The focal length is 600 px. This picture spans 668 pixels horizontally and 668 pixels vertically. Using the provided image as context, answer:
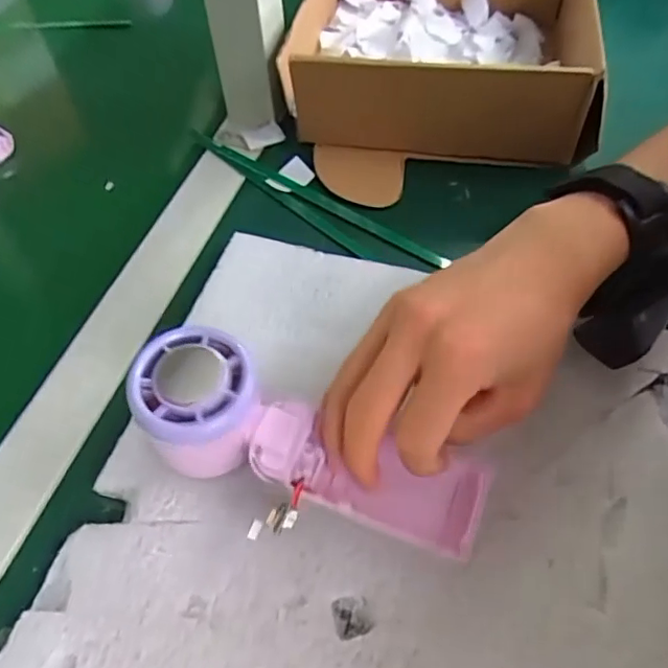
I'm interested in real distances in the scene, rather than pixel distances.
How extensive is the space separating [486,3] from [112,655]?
0.55 metres

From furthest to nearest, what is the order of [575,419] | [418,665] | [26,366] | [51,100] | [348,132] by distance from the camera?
[51,100], [26,366], [348,132], [575,419], [418,665]

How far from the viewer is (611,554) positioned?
0.27 meters

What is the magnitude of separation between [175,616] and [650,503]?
22.1 centimetres

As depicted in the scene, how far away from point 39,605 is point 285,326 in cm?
18.0

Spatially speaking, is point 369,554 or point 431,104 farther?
point 431,104

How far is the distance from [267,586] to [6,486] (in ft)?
0.49

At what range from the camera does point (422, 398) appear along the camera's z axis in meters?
0.24

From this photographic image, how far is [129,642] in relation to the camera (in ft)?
0.83

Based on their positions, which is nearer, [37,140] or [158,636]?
[158,636]

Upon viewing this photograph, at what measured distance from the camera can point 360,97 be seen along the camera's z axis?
1.315ft

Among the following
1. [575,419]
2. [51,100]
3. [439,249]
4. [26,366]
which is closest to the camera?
[575,419]

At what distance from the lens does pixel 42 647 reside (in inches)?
9.98

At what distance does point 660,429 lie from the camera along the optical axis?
0.30 m

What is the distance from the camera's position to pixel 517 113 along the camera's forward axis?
39.5cm

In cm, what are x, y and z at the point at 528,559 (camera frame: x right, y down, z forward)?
(8.7, 10.1, 26.7)

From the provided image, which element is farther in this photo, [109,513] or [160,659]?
[109,513]

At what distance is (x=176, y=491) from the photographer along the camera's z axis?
0.29m

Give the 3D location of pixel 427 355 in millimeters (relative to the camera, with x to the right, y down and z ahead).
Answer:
(37, 9, 238)

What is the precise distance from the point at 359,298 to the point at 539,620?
18.8 centimetres

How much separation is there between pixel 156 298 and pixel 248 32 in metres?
0.19

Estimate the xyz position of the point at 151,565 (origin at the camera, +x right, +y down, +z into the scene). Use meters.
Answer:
(-0.082, 0.104, 0.271)

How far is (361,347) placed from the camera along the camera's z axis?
26.1cm
